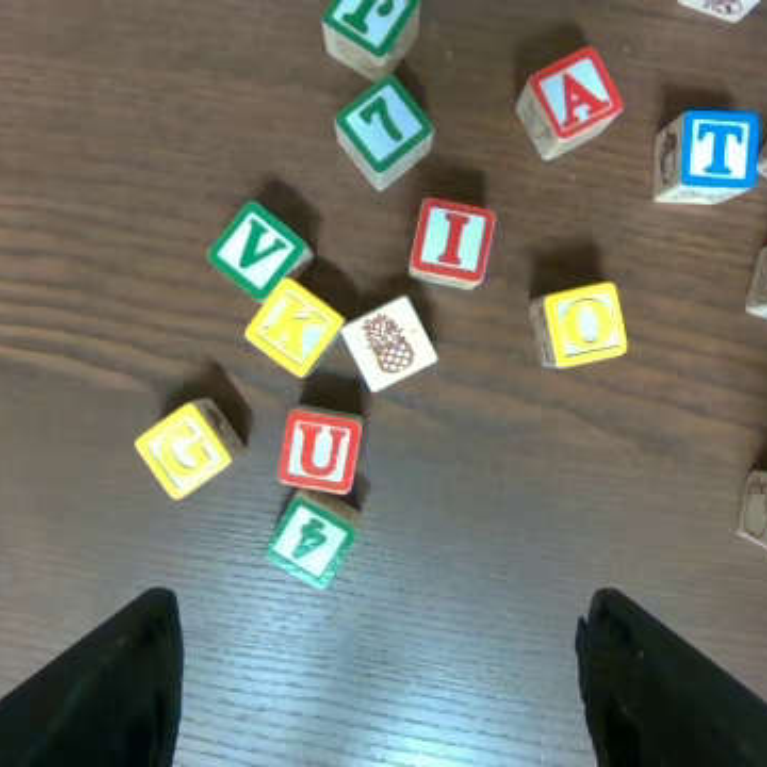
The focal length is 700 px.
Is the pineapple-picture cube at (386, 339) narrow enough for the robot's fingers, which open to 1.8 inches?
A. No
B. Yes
B

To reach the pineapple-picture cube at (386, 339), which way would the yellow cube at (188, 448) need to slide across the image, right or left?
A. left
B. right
B

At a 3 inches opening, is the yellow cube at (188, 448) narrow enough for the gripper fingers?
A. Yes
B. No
A

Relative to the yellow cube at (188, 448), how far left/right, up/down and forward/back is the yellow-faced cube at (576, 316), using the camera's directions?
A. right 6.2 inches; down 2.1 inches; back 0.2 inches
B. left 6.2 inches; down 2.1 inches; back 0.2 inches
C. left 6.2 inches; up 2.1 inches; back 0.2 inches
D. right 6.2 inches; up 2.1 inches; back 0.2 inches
D

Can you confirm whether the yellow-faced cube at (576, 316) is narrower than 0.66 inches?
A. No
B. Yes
A

